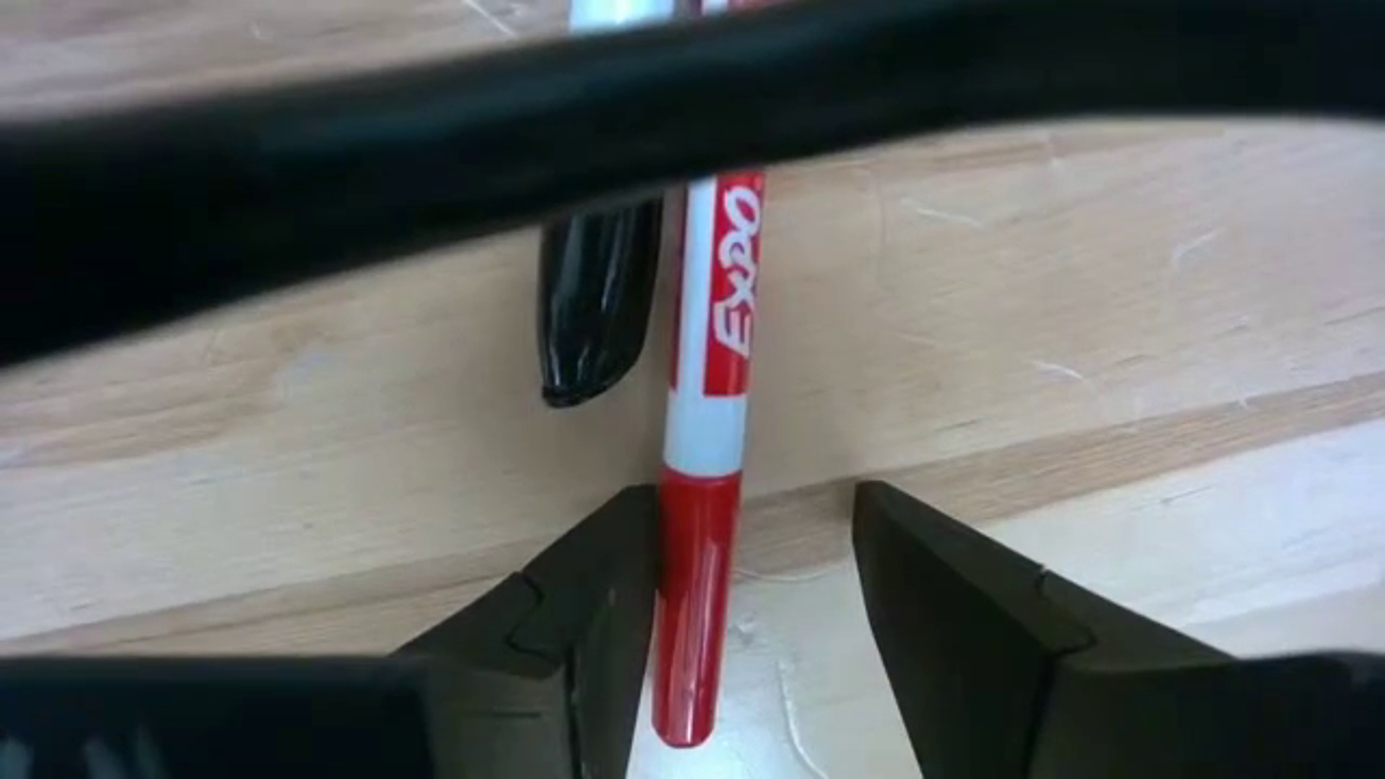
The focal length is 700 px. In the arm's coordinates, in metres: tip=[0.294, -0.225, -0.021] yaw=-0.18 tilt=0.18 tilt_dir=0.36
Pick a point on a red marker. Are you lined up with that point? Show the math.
Red marker: pixel (708, 390)
Going straight down, the gripper lands at: (762, 518)
Gap right in the picture ≈ -0.012 m
Gap up in the picture ≈ 0.024 m
Picture right, in the arm's axes = (cos(yaw), sin(yaw)) = (cos(-0.18), sin(-0.18)) = (0.984, -0.179)
Picture up, in the arm's axes = (-sin(yaw), cos(yaw)) = (0.179, 0.984)
Move = gap right * picture right + gap up * picture up = -0.012 * (0.984, -0.179) + 0.024 * (0.179, 0.984) = (-0.008, 0.026) m
New position = tip + move = (0.294, -0.225) + (-0.008, 0.026) = (0.286, -0.199) m
Length of the move = sqrt((-0.008)^2 + 0.026^2) = 0.027 m
Lined up (within 0.02 m)? 0.027 >= 0.02, so no
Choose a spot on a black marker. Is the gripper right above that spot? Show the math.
Black marker: pixel (596, 304)
Going straight down, the gripper lands at: (762, 518)
Gap right in the picture ≈ -0.025 m
Gap up in the picture ≈ 0.035 m
Picture right, in the arm's axes = (cos(yaw), sin(yaw)) = (cos(-0.18), sin(-0.18)) = (0.984, -0.179)
Picture up, in the arm's axes = (-sin(yaw), cos(yaw)) = (0.179, 0.984)
Move = gap right * picture right + gap up * picture up = -0.025 * (0.984, -0.179) + 0.035 * (0.179, 0.984) = (-0.018, 0.039) m
New position = tip + move = (0.294, -0.225) + (-0.018, 0.039) = (0.276, -0.186) m
Length of the move = sqrt((-0.018)^2 + 0.039^2) = 0.043 m
Lined up (within 0.02 m)? 0.043 >= 0.02, so no
